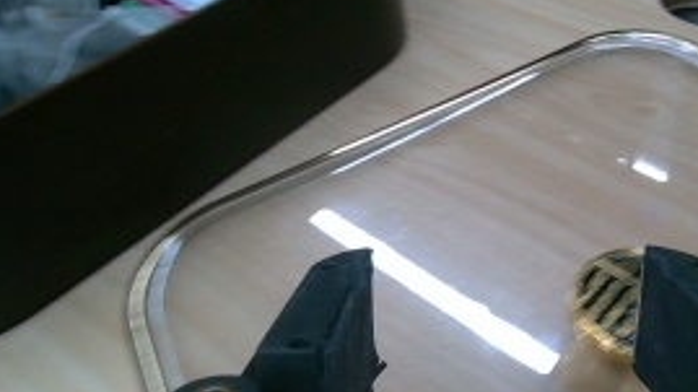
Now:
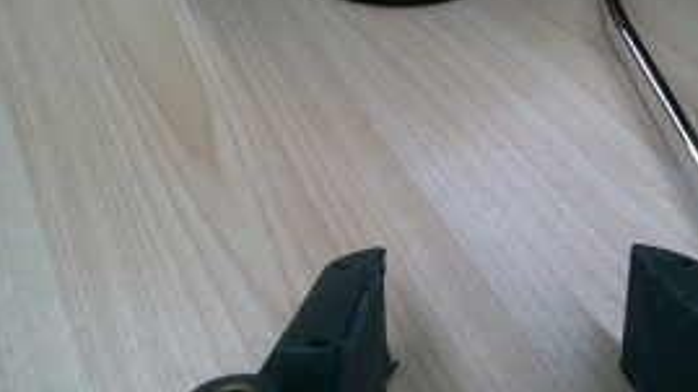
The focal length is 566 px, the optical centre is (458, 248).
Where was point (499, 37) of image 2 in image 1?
[52, 358]
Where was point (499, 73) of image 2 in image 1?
out of view
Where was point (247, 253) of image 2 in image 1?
out of view
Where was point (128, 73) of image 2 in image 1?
out of view
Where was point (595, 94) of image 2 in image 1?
out of view
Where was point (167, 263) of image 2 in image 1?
out of view
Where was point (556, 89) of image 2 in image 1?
out of view
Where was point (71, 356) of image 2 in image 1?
out of view
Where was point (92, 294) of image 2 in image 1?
out of view
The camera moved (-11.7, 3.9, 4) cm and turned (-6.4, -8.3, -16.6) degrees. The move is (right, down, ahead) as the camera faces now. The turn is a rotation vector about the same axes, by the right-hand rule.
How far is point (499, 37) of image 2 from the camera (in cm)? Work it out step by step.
In image 1: (52, 358)
Lens distortion: small
Corrected for the turn = (52, 358) rotated by (6.4, 8.3, 16.6) degrees = (162, 190)
Shift in x = 162 - 499 = -337 px
Pixels from centre = 162 - 458 = -296 px
Depth = (focal length * move right - pixels from centre * move ahead) / shift = (566 * (-11.7) - (-296) * 4) / (-337) = (-6622.2 - (-1184)) / (-337) = -5438.2 / (-337) = 16.1 cm
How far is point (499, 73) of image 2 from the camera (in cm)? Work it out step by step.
In image 1: out of view, so can't triangulate
Estimated depth ≈ 15.1 cm
